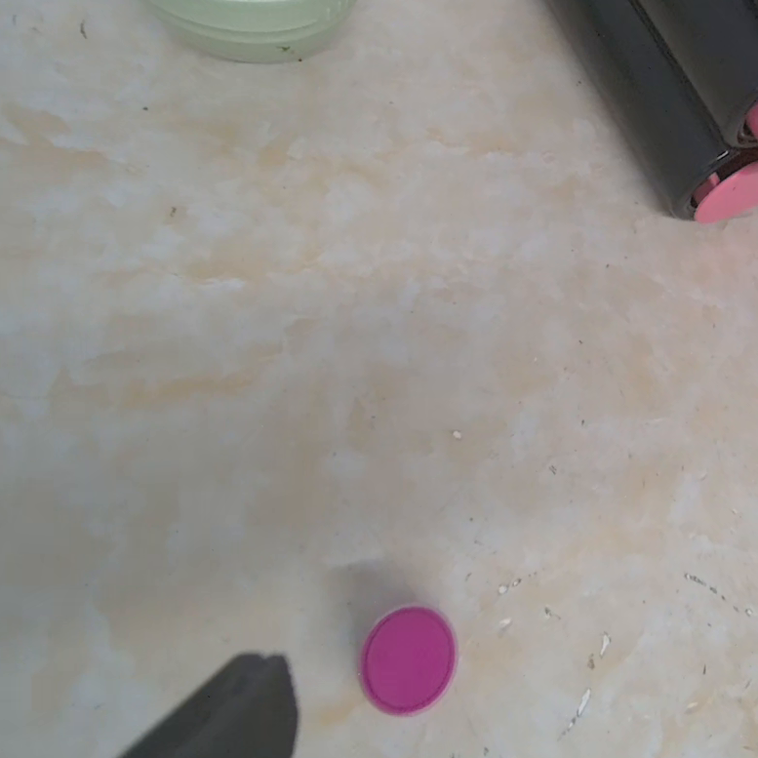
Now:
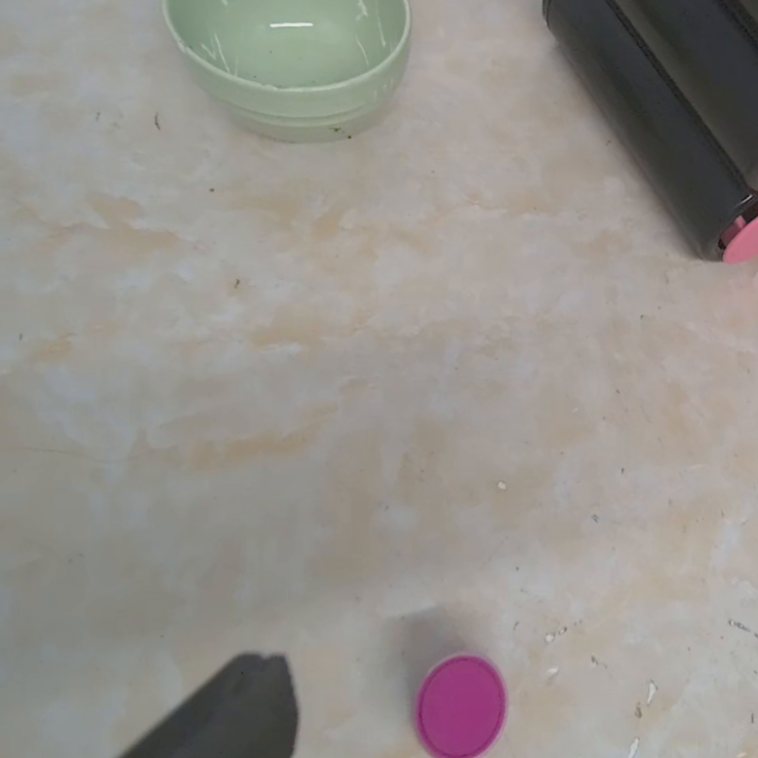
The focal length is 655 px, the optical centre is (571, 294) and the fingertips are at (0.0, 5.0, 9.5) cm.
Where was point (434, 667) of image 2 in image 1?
[381, 618]
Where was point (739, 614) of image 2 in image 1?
[696, 567]
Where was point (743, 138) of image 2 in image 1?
[722, 88]
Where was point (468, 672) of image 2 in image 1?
[417, 623]
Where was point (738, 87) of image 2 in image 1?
[719, 33]
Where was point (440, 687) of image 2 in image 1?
[387, 638]
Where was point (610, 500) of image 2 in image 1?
[569, 452]
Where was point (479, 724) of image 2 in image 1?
[427, 675]
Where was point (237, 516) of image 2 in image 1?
[170, 459]
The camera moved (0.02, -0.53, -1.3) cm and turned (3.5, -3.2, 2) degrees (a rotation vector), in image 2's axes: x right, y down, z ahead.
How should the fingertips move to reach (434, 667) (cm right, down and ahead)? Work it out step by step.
Same point in image 1: (381, 618)
Lens distortion: small
Corrected for the turn = (381, 618) rotated by (-3.5, 3.2, -2) degrees = (427, 670)
Parallax in x = 427 - 434 = -7 px, too small to triangulate
Depth ≈ 25.6 cm
Right of the camera ≈ -5.4 cm
Down from the camera ≈ 13.6 cm
From the fingertips = (right, down, depth) - fingertips = (-5.4, 13.6, 25.6) - (0.0, 5.0, 9.5) = (-5.4, 8.6, 16.1) cm
If I closed now, would that point be between the fingertips? no
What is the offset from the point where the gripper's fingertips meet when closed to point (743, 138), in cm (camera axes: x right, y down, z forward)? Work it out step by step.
Same point in image 1: (722, 88)
Lens distortion: small, but non-square pixels can throw off triangulation
Depth ≈ 30.3 cm
Right of the camera ≈ 8.0 cm
Down from the camera ≈ -6.8 cm
From the fingertips = (right, down, depth) - fingertips = (8.0, -6.8, 30.3) - (0.0, 5.0, 9.5) = (8.0, -11.8, 20.8) cm
If I closed now, would that point be between the fingertips? no
